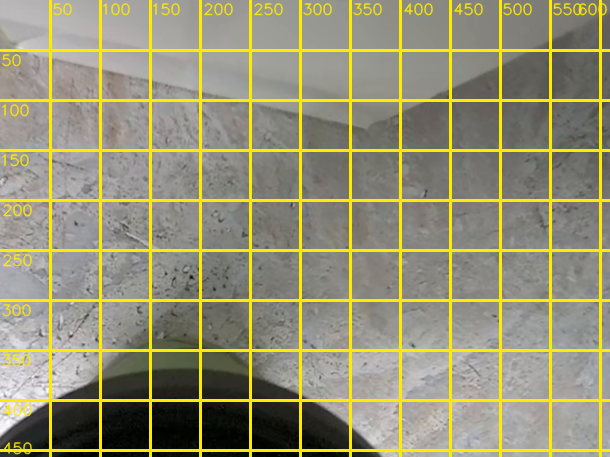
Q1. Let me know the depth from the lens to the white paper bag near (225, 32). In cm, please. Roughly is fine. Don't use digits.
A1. Thirteen centimetres.

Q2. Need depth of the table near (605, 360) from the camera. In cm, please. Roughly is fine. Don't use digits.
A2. Twenty-two centimetres.

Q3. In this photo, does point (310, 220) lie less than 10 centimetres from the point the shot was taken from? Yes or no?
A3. No.

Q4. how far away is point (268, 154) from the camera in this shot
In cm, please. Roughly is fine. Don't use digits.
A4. Twenty centimetres.

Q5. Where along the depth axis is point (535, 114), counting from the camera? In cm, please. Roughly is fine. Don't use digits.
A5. Twenty-one centimetres.

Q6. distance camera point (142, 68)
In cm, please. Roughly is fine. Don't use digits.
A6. Eighteen centimetres.

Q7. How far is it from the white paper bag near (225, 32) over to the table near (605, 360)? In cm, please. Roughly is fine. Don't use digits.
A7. Sixteen centimetres.

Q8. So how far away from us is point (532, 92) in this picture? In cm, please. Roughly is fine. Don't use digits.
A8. Twenty-one centimetres.

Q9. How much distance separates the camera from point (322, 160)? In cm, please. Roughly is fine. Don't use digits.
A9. Twenty centimetres.

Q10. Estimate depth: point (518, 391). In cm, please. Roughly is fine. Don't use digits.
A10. Twenty-two centimetres.

